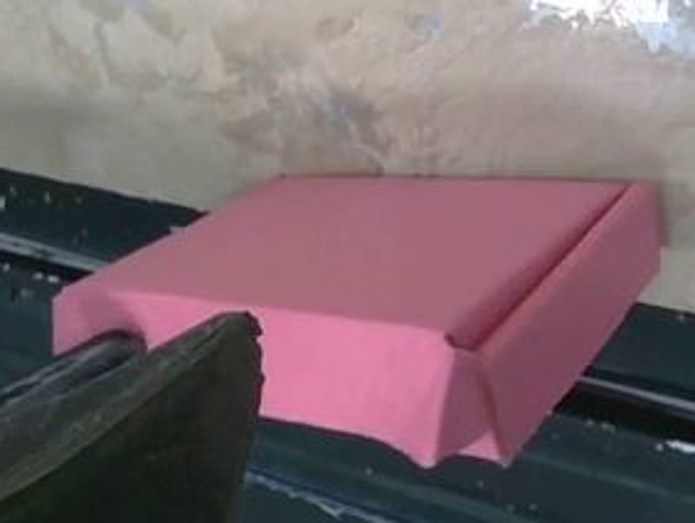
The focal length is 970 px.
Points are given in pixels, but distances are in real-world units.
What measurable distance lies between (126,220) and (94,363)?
134mm

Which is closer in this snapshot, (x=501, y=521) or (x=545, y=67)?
(x=545, y=67)

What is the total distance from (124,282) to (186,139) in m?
0.091

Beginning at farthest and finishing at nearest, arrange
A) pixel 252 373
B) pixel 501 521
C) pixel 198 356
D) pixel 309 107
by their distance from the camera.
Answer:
pixel 501 521 → pixel 309 107 → pixel 252 373 → pixel 198 356

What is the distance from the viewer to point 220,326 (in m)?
0.137

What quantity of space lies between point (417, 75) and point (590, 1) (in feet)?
0.185

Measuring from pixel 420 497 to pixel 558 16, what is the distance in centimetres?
17.2

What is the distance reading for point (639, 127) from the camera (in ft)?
0.772

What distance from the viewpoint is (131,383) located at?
0.369 feet

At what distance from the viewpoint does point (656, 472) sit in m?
0.276

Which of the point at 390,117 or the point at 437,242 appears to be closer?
the point at 437,242

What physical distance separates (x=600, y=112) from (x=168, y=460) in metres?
0.159

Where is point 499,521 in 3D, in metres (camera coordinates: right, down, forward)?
(0.049, 0.084, 0.317)

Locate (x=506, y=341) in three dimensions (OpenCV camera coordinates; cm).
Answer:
(3.1, 1.5, 18.7)

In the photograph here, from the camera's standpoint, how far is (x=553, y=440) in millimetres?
293

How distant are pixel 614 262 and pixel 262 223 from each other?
0.319ft

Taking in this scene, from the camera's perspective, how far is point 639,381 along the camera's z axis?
0.274 meters

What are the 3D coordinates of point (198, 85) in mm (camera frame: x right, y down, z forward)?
(-45, -55, 315)

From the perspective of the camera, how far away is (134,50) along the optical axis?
32.5 centimetres

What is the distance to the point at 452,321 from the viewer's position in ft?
0.616

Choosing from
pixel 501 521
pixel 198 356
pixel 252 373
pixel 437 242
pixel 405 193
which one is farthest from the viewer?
pixel 501 521

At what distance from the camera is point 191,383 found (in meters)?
0.126

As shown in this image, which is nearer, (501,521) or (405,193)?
(405,193)
